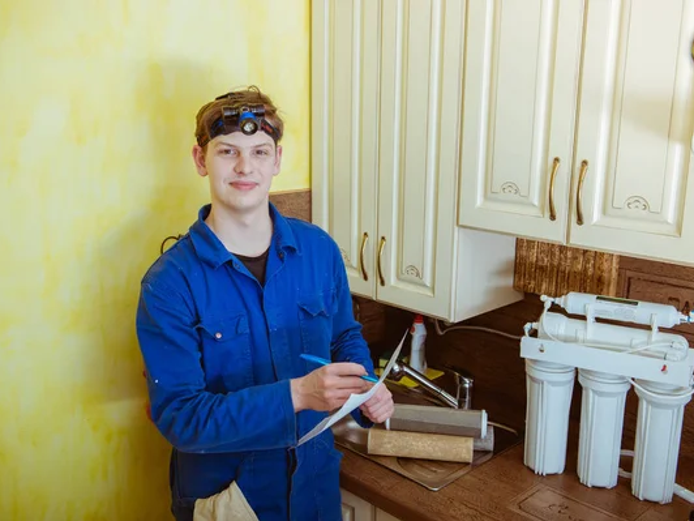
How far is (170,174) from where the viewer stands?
1.92 m

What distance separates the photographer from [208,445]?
58.6 inches

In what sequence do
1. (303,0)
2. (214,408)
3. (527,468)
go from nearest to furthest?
(214,408), (527,468), (303,0)

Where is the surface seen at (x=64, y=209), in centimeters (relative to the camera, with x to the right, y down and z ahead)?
(-69, -12, 173)

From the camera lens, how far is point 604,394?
5.50 ft

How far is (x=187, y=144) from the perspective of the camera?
1.94m

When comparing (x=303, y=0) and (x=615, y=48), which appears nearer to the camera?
(x=615, y=48)

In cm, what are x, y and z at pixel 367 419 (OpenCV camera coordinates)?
(5, 39, 174)

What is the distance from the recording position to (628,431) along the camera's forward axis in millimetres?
1962

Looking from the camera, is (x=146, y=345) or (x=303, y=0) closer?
(x=146, y=345)

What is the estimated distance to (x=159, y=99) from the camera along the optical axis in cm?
186

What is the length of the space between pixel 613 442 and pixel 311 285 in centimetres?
82

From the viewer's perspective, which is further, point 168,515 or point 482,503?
point 168,515

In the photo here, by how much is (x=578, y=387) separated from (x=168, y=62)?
4.81 feet

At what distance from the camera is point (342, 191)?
7.09 ft

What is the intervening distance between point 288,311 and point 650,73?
933mm

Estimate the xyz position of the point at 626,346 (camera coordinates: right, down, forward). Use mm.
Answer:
(655, 201, 1661)

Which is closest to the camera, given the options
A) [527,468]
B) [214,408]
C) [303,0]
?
[214,408]

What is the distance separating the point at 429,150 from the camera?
1883 millimetres

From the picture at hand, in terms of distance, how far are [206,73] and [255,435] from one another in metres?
1.01

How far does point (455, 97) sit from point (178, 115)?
29.1 inches

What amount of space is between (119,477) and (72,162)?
853mm

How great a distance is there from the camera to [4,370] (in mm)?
1676
